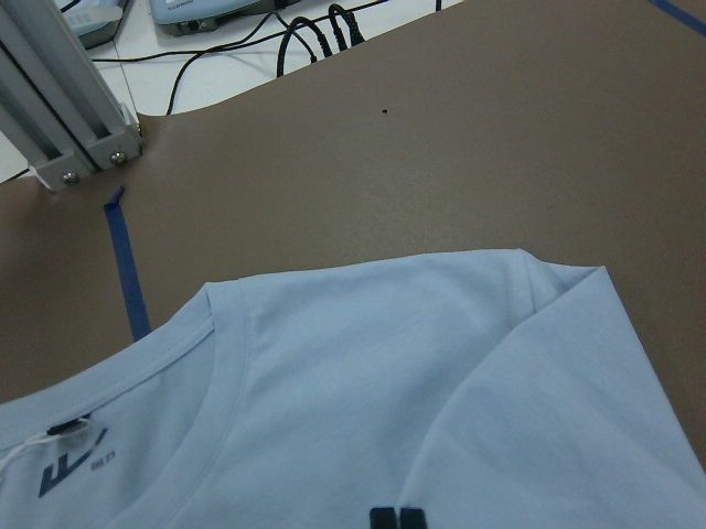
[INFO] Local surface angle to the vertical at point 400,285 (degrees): 90
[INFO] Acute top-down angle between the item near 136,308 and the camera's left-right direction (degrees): 69
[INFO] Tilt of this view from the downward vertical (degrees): 34
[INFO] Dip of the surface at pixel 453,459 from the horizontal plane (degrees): 6
